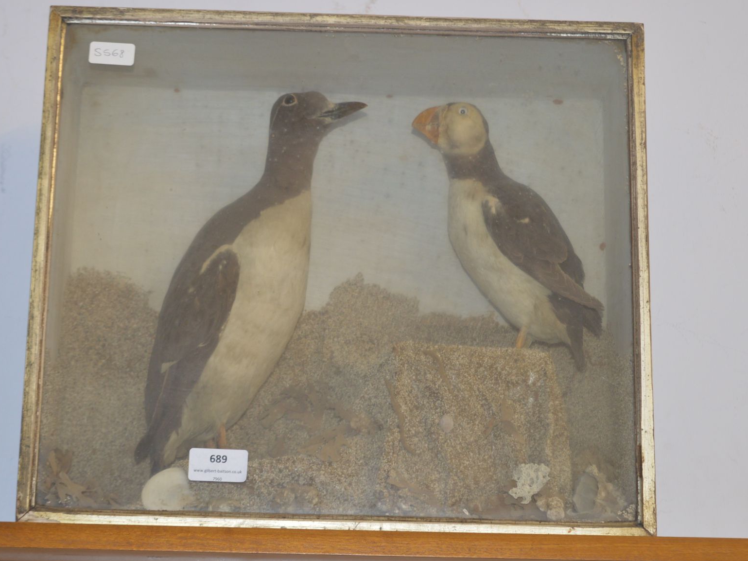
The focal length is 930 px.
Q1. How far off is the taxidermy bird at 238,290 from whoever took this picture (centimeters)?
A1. 80.4 centimeters

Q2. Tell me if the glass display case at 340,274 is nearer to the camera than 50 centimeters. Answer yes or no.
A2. No

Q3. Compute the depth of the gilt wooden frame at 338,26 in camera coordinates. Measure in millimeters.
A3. 833 millimeters

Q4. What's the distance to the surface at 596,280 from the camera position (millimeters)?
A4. 818 millimeters

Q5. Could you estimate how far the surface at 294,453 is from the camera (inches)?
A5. 30.9 inches

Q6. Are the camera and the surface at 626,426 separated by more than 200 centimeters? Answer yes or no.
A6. No

